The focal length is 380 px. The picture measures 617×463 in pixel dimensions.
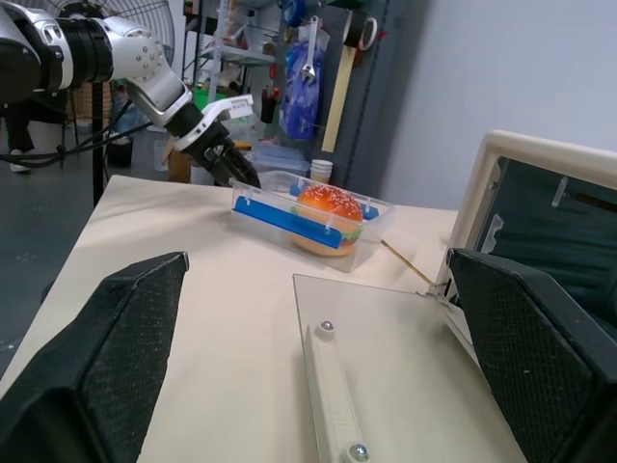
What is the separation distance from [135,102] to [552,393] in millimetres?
488

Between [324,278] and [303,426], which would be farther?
[324,278]

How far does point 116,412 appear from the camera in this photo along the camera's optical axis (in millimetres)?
62

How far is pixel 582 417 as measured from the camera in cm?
5.8

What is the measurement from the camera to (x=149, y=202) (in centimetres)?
54.8

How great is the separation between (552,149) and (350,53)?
96.5 cm

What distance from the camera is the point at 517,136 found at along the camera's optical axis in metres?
0.28

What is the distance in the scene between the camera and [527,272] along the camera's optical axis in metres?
0.07

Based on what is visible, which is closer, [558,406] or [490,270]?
[558,406]

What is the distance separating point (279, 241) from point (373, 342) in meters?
0.21

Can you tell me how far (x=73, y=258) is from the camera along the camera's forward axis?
360 millimetres

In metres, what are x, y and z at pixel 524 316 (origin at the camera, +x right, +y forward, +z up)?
(0.041, 0.070, -0.016)

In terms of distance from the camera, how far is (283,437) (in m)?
0.22

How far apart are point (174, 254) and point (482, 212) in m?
0.30

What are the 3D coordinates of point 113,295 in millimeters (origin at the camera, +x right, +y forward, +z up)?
(-35, 70, -12)

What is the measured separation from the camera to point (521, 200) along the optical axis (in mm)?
320

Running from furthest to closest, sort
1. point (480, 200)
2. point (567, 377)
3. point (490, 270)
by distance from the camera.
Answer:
point (480, 200), point (490, 270), point (567, 377)

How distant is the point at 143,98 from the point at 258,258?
0.23m

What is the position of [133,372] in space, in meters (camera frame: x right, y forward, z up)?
(-0.031, 0.069, -0.026)

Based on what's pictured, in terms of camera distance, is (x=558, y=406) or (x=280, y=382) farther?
(x=280, y=382)

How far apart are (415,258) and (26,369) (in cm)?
52.4

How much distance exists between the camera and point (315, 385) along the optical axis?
9.01 inches

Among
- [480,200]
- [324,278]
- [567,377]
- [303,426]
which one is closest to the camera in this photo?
[567,377]
